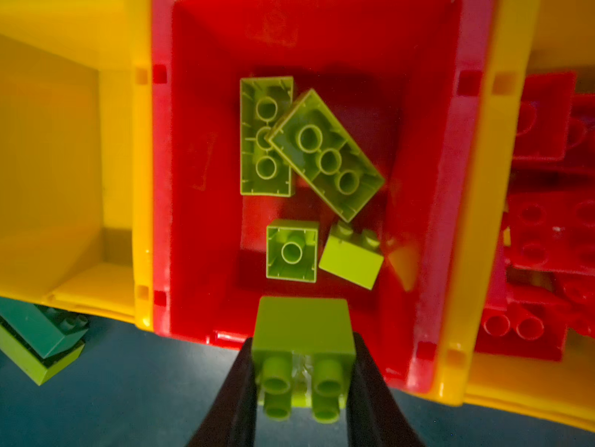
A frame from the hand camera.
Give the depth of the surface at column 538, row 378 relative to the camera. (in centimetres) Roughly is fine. roughly 14cm
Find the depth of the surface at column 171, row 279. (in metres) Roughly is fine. roughly 0.11m
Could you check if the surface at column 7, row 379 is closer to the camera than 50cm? yes
